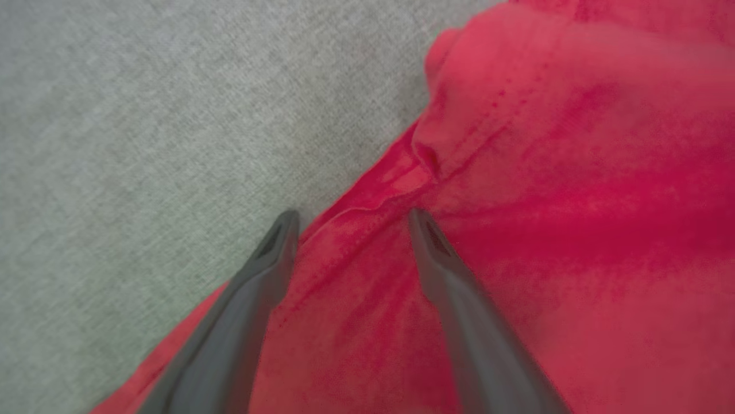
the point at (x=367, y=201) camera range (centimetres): 9.3
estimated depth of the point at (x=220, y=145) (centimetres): 9.1
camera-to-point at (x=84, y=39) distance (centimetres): 9.0
